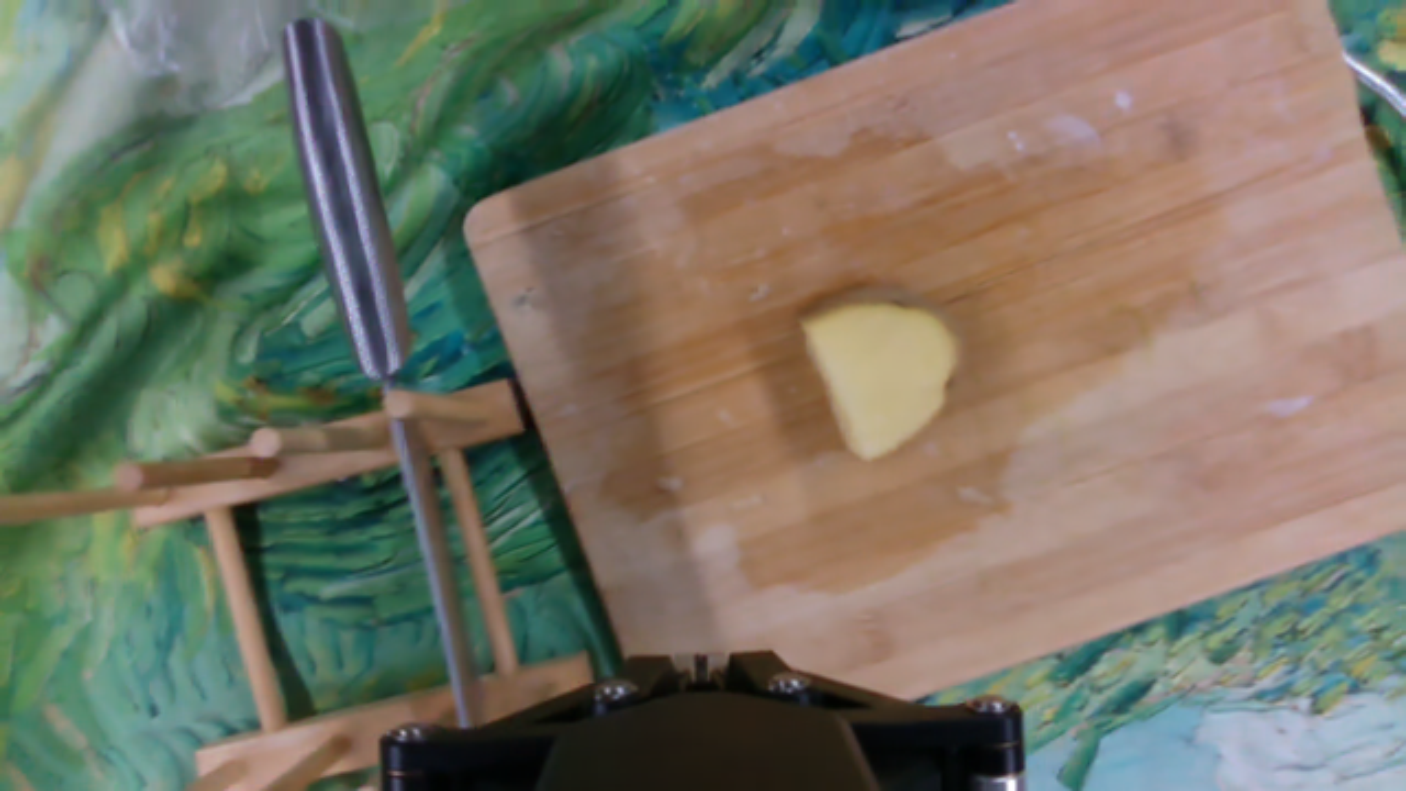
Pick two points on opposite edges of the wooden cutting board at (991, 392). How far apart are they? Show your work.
Real size ≈ 23.5 cm
Opposite edges: (874, 58), (1079, 640)
Size in the image = sqrt((1079 - 874)^2 + (640 - 58)^2) = 617 px
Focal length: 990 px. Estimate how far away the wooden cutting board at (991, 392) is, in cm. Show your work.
Depth = focal length * real size / size in the image = 990 * 23.5 / 617 = 37.7 cm
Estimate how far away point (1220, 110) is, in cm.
37.5
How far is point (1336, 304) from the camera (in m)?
0.373
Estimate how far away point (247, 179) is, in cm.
40.0
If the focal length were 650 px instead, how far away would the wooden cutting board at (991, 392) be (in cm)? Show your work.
Depth = focal length * real size / size in the image = 650 * 23.5 / 617 = 24.8 cm
